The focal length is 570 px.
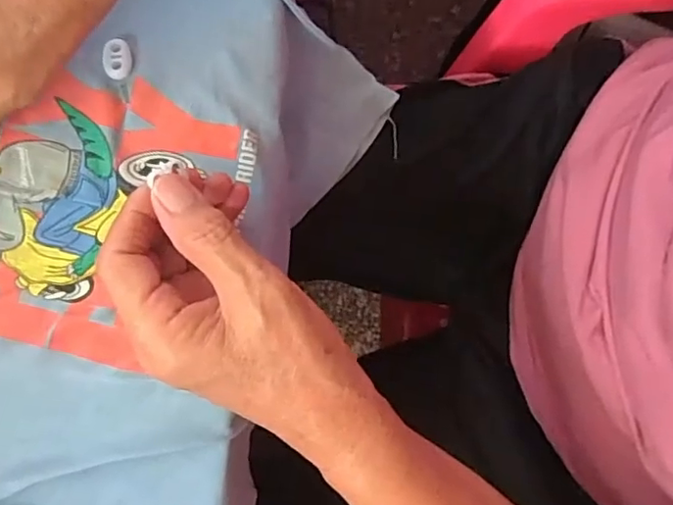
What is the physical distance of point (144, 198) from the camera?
0.227 metres

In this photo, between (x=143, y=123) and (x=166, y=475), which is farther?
(x=143, y=123)

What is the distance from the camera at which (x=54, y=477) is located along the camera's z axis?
0.255m

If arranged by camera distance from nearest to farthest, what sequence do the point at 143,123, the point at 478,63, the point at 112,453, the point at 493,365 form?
1. the point at 112,453
2. the point at 143,123
3. the point at 493,365
4. the point at 478,63

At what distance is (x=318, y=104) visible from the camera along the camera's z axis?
1.140ft

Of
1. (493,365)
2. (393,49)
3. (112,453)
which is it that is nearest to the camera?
(112,453)

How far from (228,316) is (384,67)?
75.0 centimetres

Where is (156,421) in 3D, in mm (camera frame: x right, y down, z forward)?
(-86, 80, 266)

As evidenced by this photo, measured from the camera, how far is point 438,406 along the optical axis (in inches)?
16.09

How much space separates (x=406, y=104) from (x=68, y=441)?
11.02 inches

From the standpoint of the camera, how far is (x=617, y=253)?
1.055ft

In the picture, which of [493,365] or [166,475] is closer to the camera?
[166,475]

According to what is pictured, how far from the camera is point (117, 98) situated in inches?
11.64

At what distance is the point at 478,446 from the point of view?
40.2 cm

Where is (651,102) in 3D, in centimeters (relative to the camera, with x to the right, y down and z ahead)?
(18.4, -8.9, 36.3)

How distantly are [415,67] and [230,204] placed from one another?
28.06 inches

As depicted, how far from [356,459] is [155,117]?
7.74 inches

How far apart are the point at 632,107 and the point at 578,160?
0.143 feet

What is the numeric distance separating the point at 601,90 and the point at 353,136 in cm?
17.1

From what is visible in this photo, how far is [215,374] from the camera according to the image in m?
0.214

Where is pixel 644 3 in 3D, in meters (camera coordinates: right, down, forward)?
(0.200, -0.165, 0.402)

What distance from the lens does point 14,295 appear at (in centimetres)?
26.9

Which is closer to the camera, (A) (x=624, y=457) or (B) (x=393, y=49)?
(A) (x=624, y=457)
